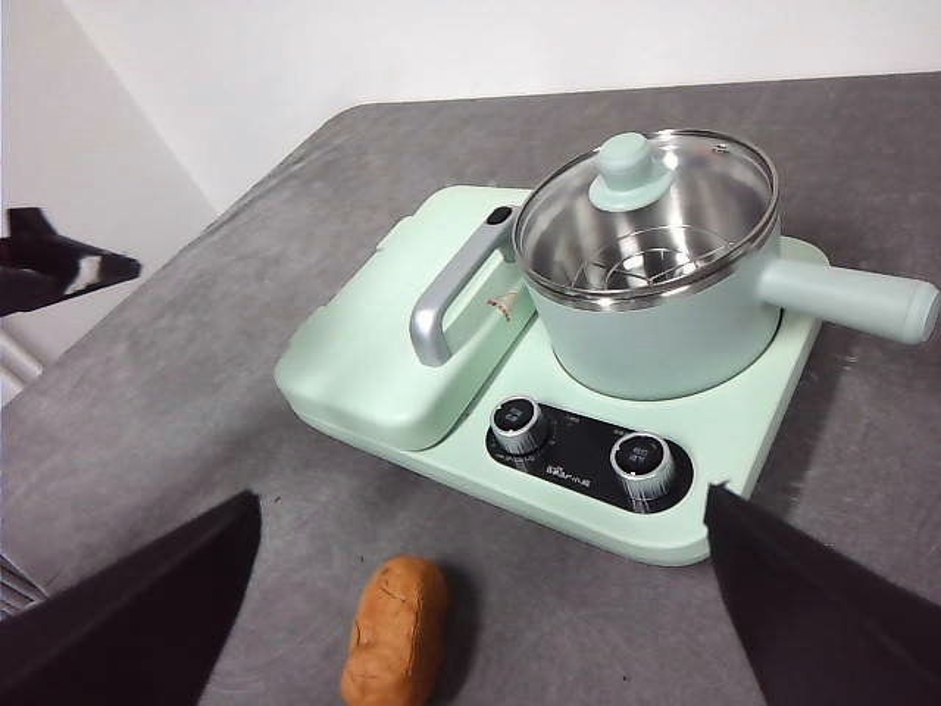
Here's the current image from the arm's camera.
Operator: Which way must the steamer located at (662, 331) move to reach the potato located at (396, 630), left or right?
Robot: left
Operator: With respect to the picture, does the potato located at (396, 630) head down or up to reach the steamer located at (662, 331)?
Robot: up
